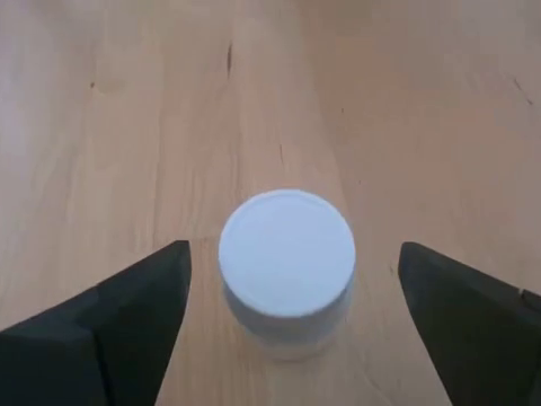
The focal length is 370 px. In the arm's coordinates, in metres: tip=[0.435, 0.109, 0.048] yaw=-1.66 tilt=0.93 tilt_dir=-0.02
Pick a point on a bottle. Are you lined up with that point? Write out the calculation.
Bottle: pixel (287, 271)
Going straight down, the gripper lands at: (297, 266)
Gap right in the image ≈ -0.002 m
Gap up in the image ≈ -0.008 m
Image right, in the arm's axes = (cos(yaw), sin(yaw)) = (cos(-1.66), sin(-1.66)) = (-0.089, -0.996)
Image up, in the arm's axes = (-sin(yaw), cos(yaw)) = (0.996, -0.089)
Move = gap right · image right + gap up · image up = -0.002 · (-0.089, -0.996) + (-0.008) · (0.996, -0.089) = (-0.008, 0.003) m
Goal = tip + move = (0.435, 0.109) + (-0.008, 0.003) = (0.427, 0.112) m
Distance to move = √((-0.008)² + 0.003²) = 0.009 m
Lined up (within 0.02 m)? 0.009 < 0.02, so yes
